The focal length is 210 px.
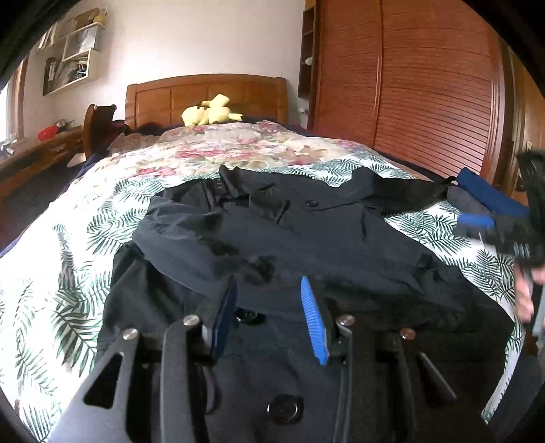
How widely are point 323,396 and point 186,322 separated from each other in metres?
0.119

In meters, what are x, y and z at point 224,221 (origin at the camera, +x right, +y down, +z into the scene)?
(-0.072, -0.008, 0.325)

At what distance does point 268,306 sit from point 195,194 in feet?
1.028

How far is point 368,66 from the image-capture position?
34.74 inches

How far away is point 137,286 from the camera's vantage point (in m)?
0.195

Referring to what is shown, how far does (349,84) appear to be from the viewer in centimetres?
109.7

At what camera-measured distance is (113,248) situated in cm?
27.4

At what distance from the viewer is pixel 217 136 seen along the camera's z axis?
1.282m

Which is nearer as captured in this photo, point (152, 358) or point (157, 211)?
point (152, 358)

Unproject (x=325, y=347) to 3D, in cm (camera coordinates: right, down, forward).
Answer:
(2.0, 4.4, 6.6)

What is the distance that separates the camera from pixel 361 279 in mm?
240

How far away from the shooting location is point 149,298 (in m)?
0.186

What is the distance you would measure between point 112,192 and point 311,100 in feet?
5.311

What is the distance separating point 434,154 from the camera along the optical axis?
27.12 inches

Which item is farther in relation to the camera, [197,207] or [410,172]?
[410,172]

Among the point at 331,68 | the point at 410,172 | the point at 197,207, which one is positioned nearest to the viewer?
the point at 197,207

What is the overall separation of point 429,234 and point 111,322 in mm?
550
